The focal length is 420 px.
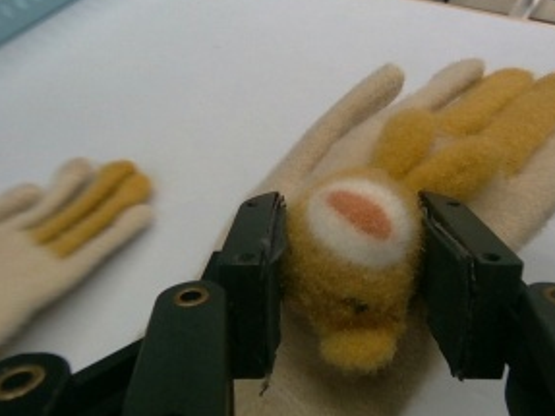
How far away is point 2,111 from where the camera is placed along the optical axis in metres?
0.322

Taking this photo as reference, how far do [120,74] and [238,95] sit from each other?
0.102 meters

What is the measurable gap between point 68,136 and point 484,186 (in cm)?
27.6

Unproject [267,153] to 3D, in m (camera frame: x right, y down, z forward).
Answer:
(-0.005, -0.033, 0.260)

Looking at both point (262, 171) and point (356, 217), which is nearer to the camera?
point (356, 217)

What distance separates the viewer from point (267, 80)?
0.307 m

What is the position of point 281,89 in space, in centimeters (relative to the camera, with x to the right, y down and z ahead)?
(0.3, -8.4, 29.8)

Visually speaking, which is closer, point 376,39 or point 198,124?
point 198,124

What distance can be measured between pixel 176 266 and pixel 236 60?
7.12 inches

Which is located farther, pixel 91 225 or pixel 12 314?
pixel 91 225

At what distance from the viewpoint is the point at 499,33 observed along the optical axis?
31.2cm

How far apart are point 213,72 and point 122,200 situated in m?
0.128

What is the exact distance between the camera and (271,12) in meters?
0.367

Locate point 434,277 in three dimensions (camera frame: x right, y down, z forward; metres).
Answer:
(0.032, 0.014, 0.084)

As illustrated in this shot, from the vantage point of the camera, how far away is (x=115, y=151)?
0.279 m

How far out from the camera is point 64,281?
222mm

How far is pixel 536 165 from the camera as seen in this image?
0.109m

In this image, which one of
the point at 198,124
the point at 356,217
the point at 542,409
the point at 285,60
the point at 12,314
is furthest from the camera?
the point at 285,60

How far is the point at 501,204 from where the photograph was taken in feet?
0.332

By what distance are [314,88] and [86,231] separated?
17.2 centimetres

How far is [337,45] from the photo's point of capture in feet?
1.064

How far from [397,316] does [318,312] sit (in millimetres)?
17

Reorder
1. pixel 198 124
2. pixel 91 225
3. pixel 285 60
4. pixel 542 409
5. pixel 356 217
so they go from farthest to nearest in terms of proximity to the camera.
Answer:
pixel 285 60 > pixel 198 124 > pixel 91 225 > pixel 356 217 > pixel 542 409
